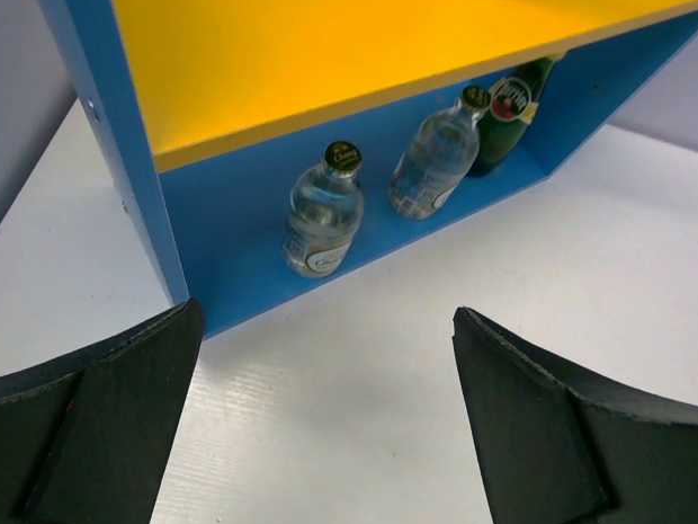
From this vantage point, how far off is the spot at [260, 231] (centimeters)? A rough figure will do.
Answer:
Maybe 47 centimeters.
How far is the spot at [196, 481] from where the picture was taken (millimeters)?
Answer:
About 365 millimeters.
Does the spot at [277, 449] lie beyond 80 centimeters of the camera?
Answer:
nope
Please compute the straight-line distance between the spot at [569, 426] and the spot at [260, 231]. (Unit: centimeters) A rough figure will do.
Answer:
About 42 centimeters.
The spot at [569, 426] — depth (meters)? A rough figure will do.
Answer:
I'd estimate 0.07 meters.
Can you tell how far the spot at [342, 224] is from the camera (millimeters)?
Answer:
Its depth is about 365 millimeters.
